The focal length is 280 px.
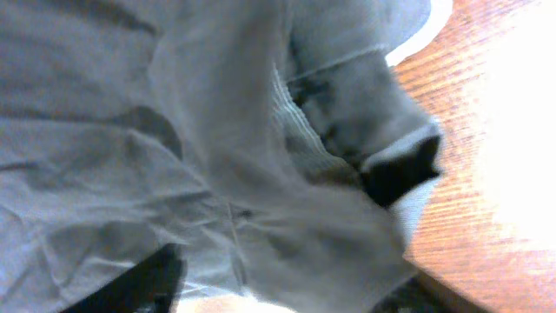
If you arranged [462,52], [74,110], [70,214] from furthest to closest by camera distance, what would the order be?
1. [70,214]
2. [74,110]
3. [462,52]

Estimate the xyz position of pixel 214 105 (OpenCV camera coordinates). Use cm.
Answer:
(-2.1, -1.7, 9.8)

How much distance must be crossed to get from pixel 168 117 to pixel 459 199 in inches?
4.50

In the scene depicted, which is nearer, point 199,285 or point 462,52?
point 462,52

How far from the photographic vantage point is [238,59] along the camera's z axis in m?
0.091

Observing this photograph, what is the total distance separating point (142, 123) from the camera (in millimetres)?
107

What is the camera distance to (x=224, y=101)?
0.318 ft

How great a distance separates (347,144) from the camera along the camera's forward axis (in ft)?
0.321

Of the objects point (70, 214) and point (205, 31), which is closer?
point (205, 31)

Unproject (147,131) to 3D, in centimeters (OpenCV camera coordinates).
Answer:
(-4.9, -0.9, 10.7)

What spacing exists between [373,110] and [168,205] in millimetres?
89

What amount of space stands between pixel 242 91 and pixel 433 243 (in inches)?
4.08

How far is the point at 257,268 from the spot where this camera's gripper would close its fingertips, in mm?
30

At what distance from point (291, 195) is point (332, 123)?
3.0 cm

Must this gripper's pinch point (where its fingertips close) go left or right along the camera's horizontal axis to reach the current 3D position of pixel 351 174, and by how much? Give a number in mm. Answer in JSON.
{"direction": "right", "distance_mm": 28}

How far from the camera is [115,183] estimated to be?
11.7 centimetres

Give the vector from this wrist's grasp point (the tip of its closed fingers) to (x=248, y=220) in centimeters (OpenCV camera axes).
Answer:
(-1.1, -0.9, 2.0)

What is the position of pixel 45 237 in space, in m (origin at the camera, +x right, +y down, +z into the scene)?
(-0.112, 0.040, 0.136)

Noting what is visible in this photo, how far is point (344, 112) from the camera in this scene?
94 millimetres

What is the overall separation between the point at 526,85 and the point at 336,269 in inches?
3.25

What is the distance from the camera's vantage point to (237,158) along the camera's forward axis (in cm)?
10.2

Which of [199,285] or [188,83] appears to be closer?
[188,83]

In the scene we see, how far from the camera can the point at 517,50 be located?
78 millimetres

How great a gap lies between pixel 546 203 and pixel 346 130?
0.076 m

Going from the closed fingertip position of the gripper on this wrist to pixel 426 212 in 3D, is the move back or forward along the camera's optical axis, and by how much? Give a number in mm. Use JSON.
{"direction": "forward", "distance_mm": 20}

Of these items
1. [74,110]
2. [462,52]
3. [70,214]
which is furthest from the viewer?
[70,214]

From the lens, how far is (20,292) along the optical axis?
0.150 metres
